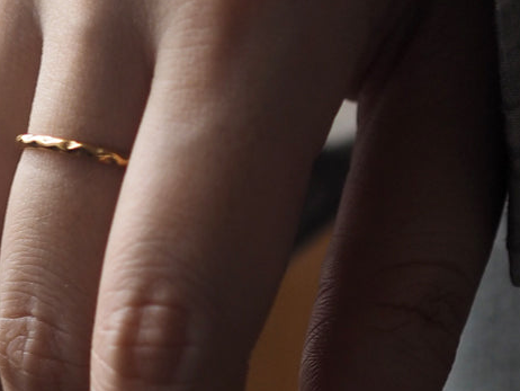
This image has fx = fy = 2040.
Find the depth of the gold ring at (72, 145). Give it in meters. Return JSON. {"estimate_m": 0.313}
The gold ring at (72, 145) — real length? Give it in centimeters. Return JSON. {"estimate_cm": 1.7}
